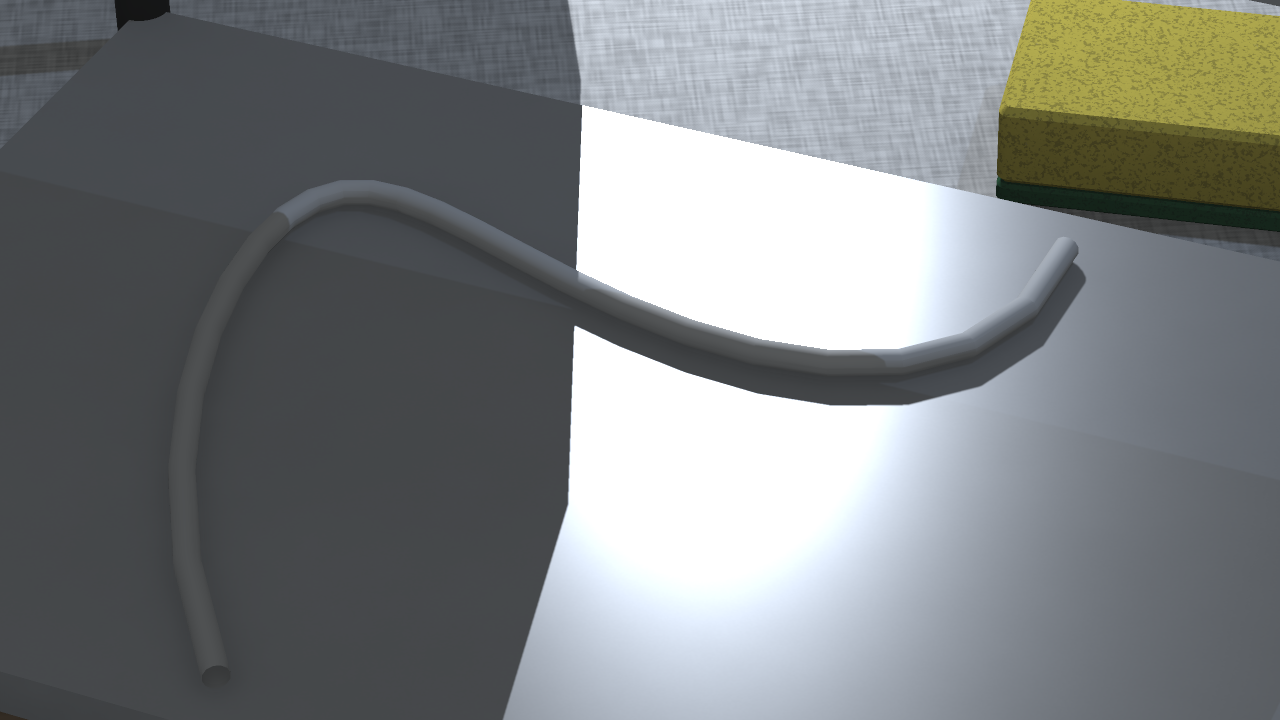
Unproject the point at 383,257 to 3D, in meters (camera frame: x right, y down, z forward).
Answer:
(-0.068, -0.027, 1.146)

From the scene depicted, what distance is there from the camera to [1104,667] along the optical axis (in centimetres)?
100.6

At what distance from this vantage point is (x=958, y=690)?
100.1cm

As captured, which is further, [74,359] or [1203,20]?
[1203,20]

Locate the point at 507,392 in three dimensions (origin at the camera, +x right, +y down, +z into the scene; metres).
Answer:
(-0.033, 0.008, 1.097)

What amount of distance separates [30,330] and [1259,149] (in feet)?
1.077

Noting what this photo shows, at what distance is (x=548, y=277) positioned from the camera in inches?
44.47

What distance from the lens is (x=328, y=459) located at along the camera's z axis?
1.076 metres

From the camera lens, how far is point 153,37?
1237mm

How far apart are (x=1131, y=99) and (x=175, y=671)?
323mm

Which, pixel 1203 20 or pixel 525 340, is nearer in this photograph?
pixel 525 340

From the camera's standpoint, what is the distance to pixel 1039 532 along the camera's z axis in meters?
1.047

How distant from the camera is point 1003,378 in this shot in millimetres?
1098

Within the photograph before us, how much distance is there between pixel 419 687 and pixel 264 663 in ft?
0.124

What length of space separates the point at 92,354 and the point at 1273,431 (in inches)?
11.81

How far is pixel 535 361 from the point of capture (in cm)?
110.7

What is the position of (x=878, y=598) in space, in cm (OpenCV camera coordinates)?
(5.6, 5.6, 102.8)

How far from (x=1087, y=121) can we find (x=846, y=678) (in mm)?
224

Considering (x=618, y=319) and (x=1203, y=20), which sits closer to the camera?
(x=618, y=319)

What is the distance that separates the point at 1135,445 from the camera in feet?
3.525

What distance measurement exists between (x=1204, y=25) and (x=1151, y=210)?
6.0 centimetres
